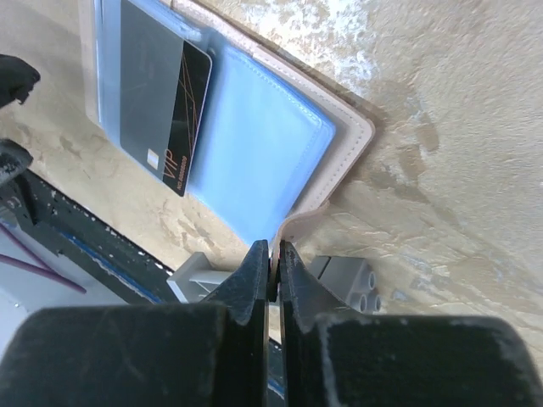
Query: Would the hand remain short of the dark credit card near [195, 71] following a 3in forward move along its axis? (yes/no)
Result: No.
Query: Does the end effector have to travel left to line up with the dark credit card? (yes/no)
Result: Yes.
